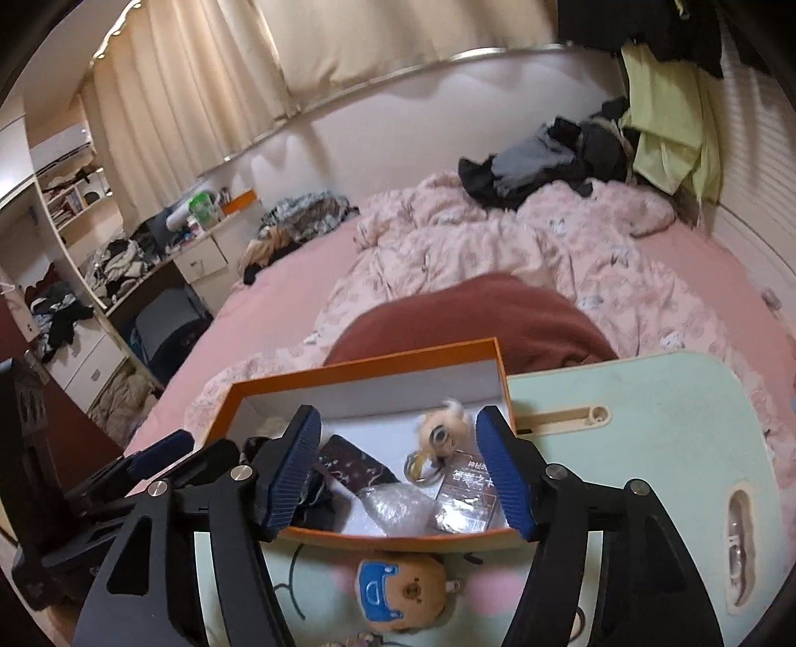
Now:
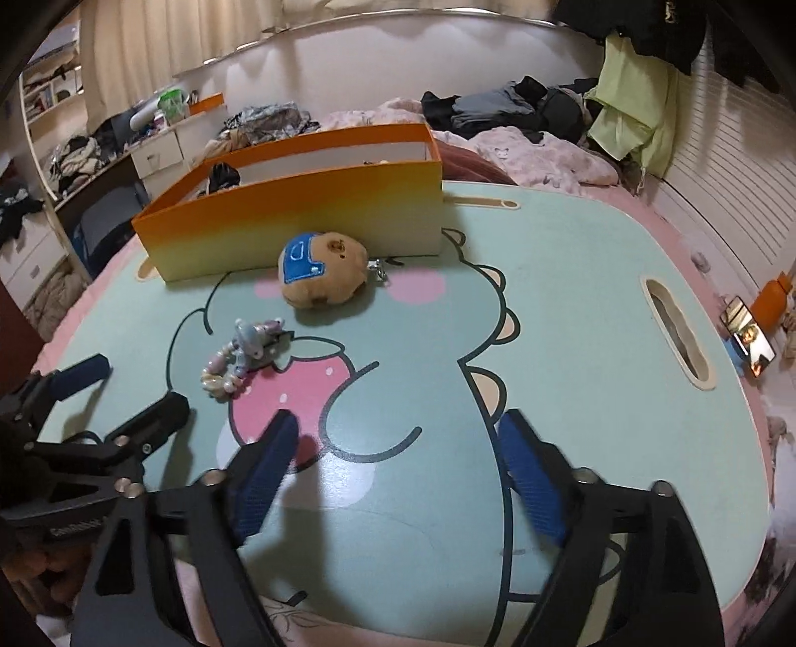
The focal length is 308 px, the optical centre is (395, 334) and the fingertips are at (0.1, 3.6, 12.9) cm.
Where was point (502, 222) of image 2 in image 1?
[594, 453]
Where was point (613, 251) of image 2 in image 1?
[704, 453]
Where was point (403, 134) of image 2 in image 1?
[468, 352]
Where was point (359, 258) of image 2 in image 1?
[437, 592]
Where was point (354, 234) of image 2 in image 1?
[429, 552]
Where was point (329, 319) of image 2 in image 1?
[413, 631]
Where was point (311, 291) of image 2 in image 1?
[393, 627]
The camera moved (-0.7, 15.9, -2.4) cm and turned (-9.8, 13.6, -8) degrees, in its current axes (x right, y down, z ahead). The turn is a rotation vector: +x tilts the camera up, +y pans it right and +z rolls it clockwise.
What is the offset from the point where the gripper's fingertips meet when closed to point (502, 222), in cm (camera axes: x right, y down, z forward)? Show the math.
Same point in image 1: (594, 453)
Lens distortion: too large to triangulate
Depth: about 22.8 cm
Right of the camera: about 8.7 cm
Down from the camera: about -9.1 cm
From the fingertips = (right, down, depth) - fingertips = (8.7, -9.1, 22.8) - (0.1, 3.6, 12.9) = (8.6, -12.7, 9.9) cm
Is that point where the fingertips would close? no
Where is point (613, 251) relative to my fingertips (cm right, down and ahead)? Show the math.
Same point in image 1: (704, 453)
Lens distortion: too large to triangulate
Depth: about 20.1 cm
Right of the camera: about 18.0 cm
Down from the camera: about -6.9 cm
From the fingertips = (right, down, depth) - fingertips = (18.0, -6.9, 20.1) - (0.1, 3.6, 12.9) = (17.9, -10.5, 7.2) cm
Is that point where the fingertips would close? no
